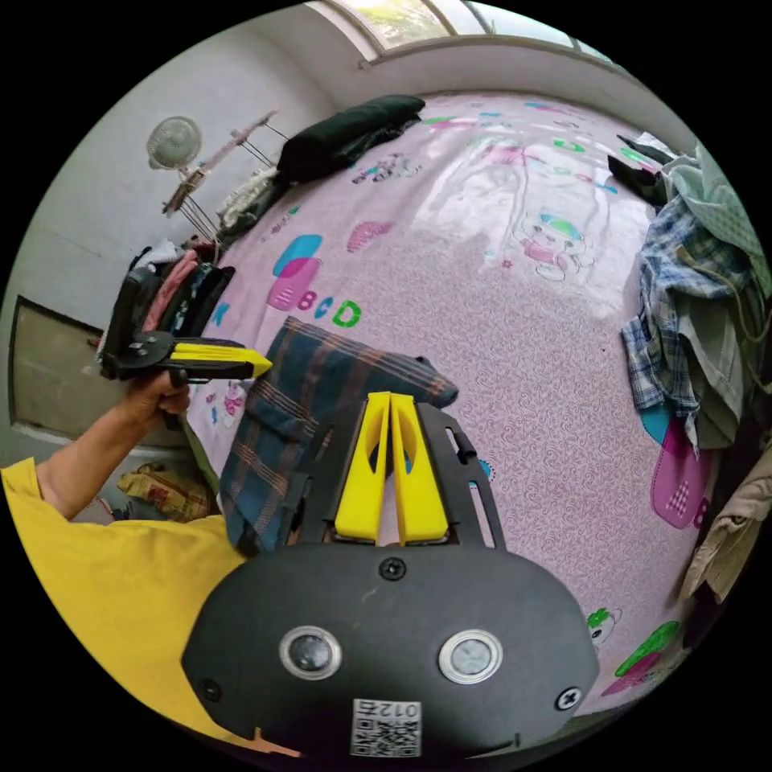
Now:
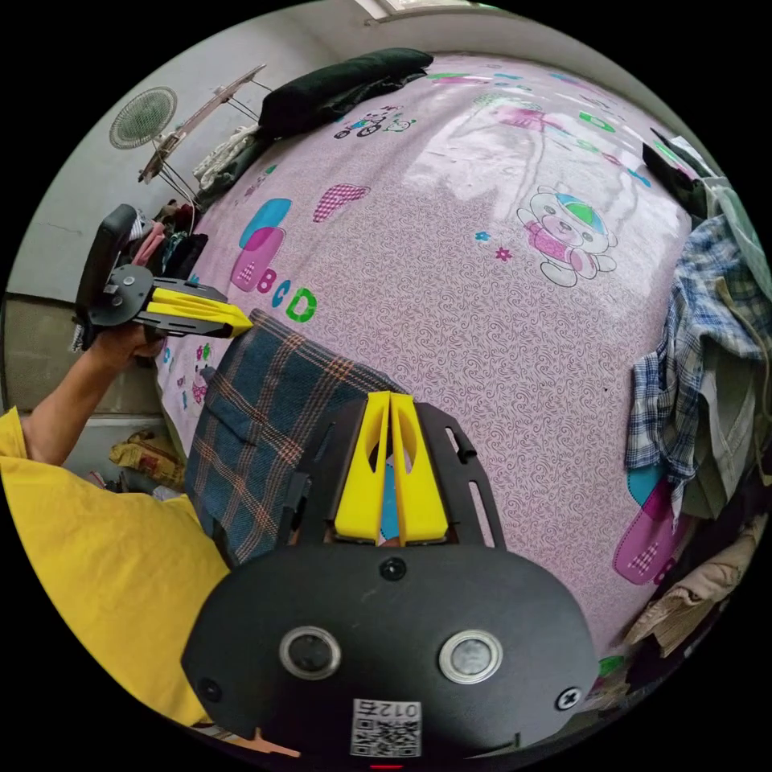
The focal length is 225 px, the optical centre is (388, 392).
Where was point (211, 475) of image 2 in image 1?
[249, 478]
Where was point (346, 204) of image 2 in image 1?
[375, 237]
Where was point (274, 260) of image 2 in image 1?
[313, 283]
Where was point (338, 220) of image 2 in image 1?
[371, 249]
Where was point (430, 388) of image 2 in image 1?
[466, 365]
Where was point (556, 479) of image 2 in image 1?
[582, 426]
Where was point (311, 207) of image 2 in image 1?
[343, 240]
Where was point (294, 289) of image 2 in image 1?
[338, 302]
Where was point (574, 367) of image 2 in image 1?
[575, 337]
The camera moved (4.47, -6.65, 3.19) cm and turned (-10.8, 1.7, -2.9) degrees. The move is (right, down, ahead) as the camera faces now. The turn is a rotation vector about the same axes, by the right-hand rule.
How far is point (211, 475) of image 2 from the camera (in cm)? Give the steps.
Same point in image 1: (249, 478)
Lens distortion: too large to triangulate
Depth by eye ≈ 24.6 cm
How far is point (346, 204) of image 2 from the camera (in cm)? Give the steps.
Same point in image 1: (375, 237)
Lens distortion: too large to triangulate
Depth by eye ≈ 25.6 cm
